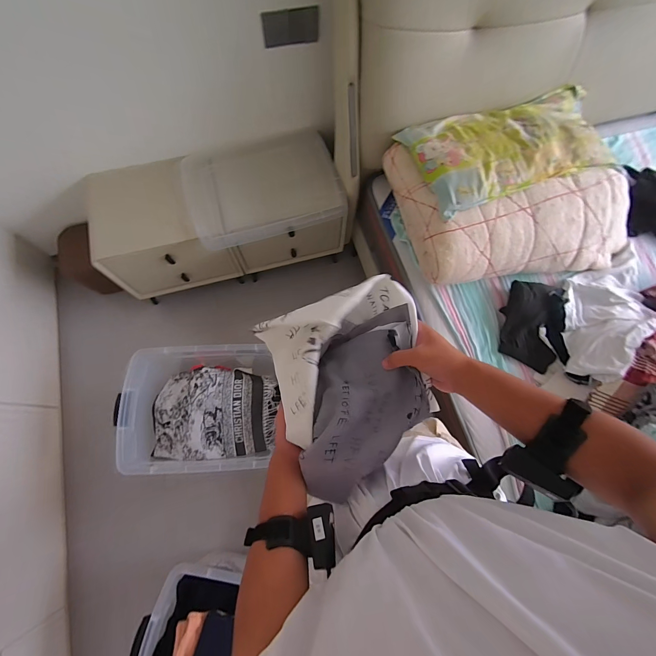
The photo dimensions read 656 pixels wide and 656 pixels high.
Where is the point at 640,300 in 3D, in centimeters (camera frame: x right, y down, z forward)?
(105.0, -9.2, 105.4)

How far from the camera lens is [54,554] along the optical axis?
1.074 meters

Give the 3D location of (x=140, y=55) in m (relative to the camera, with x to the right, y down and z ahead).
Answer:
(-0.775, -1.125, 1.294)

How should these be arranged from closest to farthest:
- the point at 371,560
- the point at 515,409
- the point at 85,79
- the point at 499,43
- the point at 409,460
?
the point at 371,560 → the point at 515,409 → the point at 409,460 → the point at 499,43 → the point at 85,79

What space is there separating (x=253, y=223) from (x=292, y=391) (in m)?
0.856

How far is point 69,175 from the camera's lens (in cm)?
132.7

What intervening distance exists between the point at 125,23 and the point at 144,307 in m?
1.105

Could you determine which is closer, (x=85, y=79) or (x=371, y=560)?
(x=371, y=560)

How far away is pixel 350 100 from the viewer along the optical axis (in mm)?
940

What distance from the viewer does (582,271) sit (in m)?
1.113

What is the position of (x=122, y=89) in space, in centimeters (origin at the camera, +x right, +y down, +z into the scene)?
(-87.2, -101.4, 133.1)

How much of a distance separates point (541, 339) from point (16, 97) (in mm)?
2023

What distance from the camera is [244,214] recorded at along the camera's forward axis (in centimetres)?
116.3

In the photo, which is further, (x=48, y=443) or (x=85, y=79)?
(x=85, y=79)

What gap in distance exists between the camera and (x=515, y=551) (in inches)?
9.75

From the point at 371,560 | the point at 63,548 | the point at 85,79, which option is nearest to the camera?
the point at 371,560

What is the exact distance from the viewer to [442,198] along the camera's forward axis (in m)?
0.886

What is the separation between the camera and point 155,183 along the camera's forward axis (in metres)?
1.130

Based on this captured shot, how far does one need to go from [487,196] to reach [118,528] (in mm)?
1661

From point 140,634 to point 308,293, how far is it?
52.96 inches

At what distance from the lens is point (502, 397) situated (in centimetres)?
38.6

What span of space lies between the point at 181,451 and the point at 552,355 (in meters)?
1.270

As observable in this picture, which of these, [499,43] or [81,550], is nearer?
[499,43]
